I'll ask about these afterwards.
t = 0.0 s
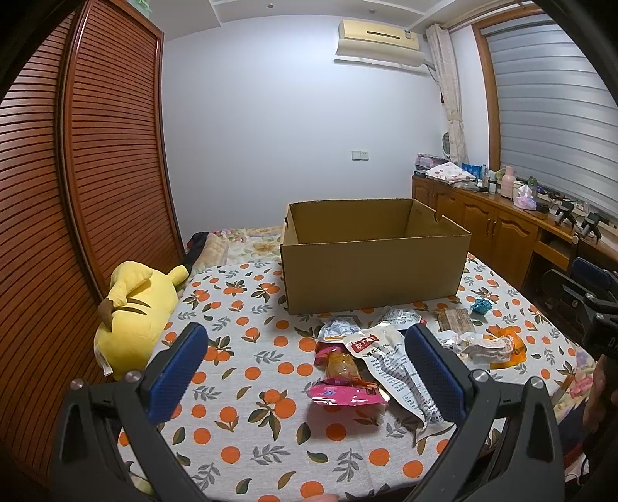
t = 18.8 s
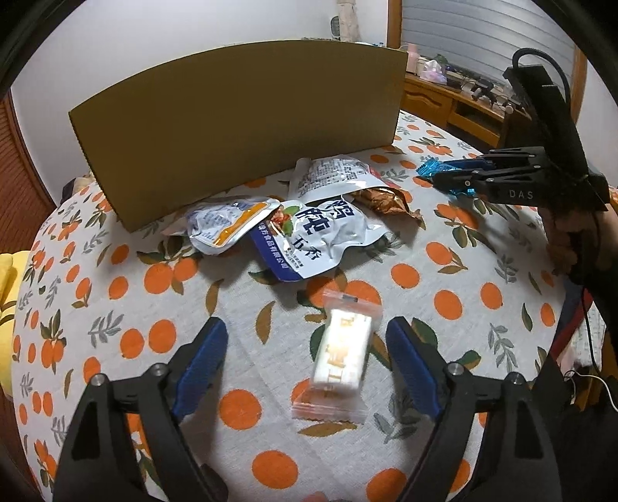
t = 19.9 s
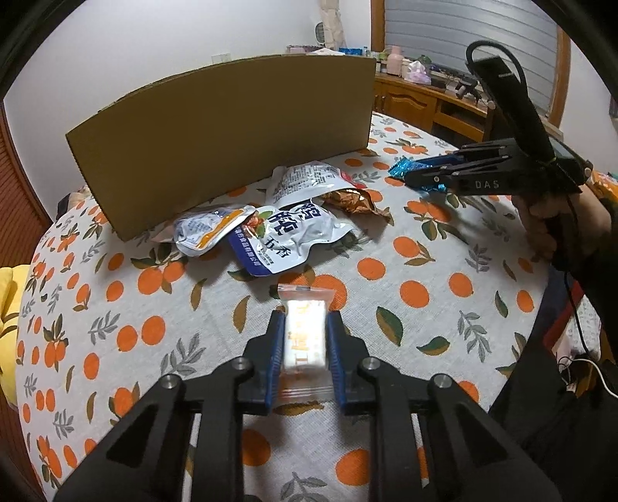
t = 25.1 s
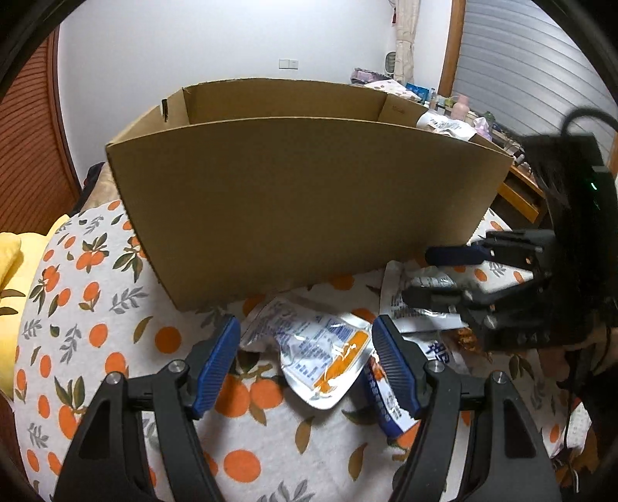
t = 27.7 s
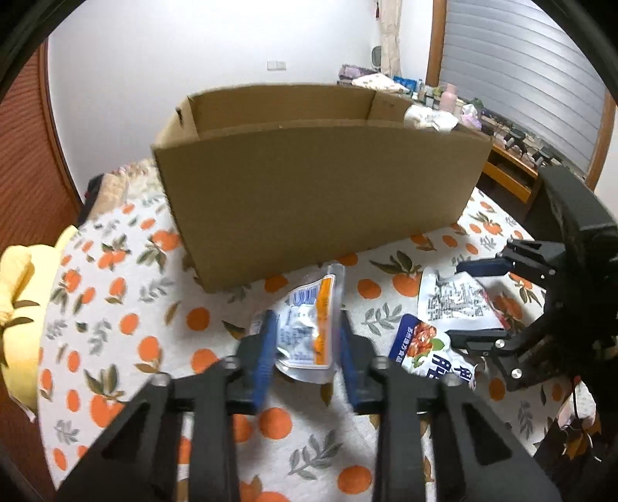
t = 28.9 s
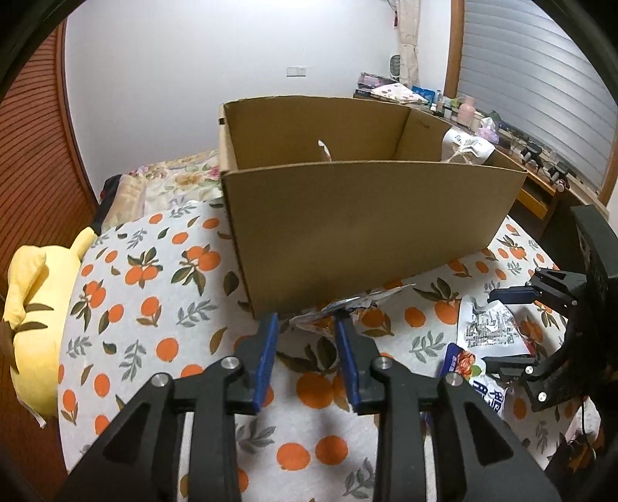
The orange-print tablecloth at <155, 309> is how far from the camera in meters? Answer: 0.172 m or so.
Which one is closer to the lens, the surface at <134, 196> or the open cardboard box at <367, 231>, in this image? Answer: The open cardboard box at <367, 231>.
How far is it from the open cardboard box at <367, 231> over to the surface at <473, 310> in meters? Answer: It comes to 0.135 m.
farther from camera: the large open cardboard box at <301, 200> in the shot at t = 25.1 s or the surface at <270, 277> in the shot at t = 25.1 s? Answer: The surface at <270, 277> in the shot at t = 25.1 s lies farther out.
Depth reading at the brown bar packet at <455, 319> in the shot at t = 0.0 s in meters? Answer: Its depth is about 0.287 m.
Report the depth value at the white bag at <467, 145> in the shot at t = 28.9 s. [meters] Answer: Around 0.216 m.
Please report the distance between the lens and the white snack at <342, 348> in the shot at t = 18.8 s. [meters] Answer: 0.096 m or so.
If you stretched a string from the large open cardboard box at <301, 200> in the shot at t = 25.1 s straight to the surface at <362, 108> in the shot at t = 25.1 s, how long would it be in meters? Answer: 0.283 m
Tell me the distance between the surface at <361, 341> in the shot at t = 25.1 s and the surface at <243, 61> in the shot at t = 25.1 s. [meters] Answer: Somewhere around 1.994 m.
